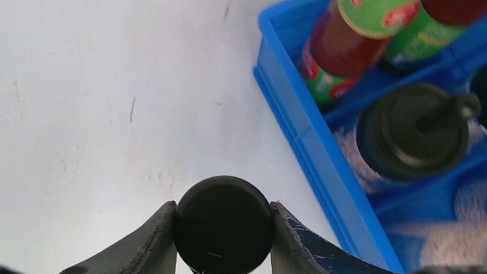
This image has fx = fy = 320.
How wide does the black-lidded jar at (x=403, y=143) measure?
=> Probably around 5.8 cm.
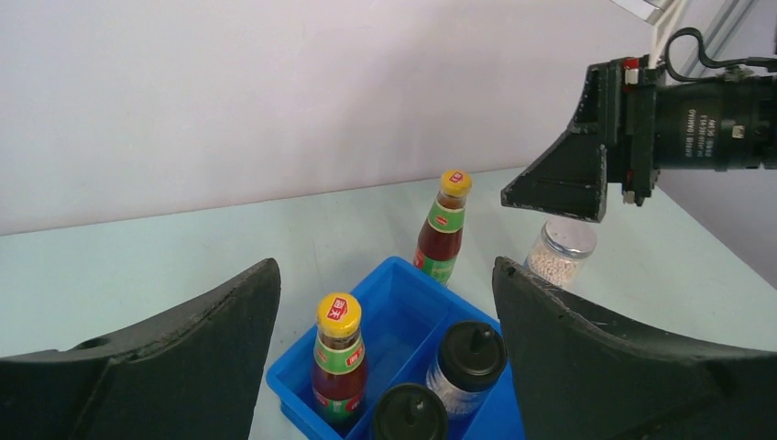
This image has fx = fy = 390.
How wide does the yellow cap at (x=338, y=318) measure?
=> Probably around 3.1 cm.
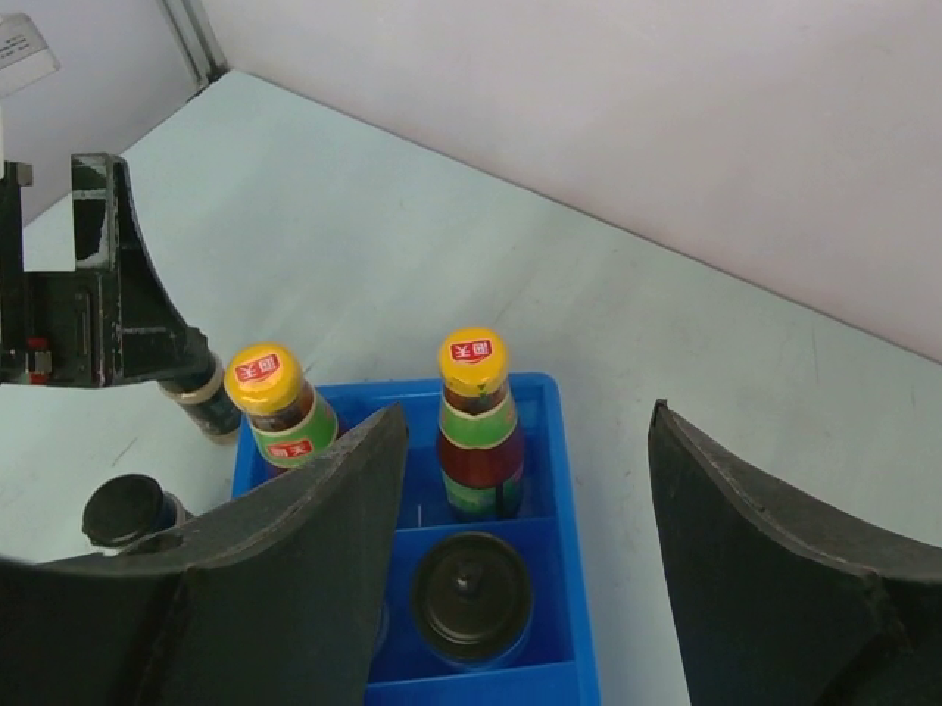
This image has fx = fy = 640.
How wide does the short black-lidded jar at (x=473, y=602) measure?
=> Probably around 6.1 cm.
